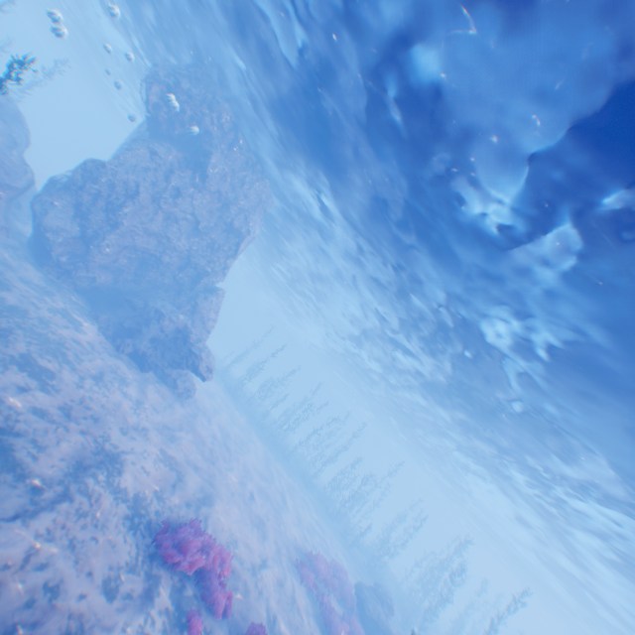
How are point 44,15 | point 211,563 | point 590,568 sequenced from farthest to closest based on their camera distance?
point 44,15 → point 590,568 → point 211,563

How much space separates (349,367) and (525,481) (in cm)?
2387

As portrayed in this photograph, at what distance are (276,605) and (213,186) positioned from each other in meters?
19.4

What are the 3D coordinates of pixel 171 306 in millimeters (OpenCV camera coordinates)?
(-8383, -654, 18188)

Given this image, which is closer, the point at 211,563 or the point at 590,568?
the point at 211,563

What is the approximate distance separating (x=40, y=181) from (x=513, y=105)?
130 feet

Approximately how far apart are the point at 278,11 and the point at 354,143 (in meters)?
4.73

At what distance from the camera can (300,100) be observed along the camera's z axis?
12.8m

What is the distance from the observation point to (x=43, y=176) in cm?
3384

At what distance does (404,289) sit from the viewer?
16625 mm

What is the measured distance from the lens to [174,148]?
17.5m

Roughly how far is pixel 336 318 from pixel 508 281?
21.0 m

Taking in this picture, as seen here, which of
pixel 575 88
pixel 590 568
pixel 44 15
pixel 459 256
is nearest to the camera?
pixel 575 88

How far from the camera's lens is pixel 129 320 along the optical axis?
16.5 m

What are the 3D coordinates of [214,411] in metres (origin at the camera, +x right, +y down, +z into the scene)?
(-7.25, 6.62, 22.41)

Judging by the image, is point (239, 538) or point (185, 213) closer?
point (239, 538)

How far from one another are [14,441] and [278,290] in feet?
129

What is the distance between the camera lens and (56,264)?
14.9 m

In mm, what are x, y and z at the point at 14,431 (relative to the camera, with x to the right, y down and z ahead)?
(-6601, 2474, 6914)

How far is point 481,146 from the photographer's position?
8.28m

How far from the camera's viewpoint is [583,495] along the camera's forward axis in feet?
54.3

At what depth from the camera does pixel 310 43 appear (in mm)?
10422

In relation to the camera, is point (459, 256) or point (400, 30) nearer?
point (400, 30)
